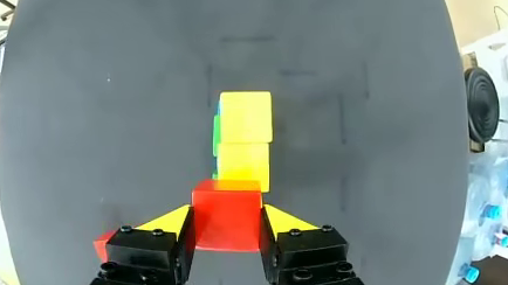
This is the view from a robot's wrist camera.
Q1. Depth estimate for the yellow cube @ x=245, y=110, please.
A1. 14.4 centimeters

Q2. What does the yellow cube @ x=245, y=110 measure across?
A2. 2.9 centimeters

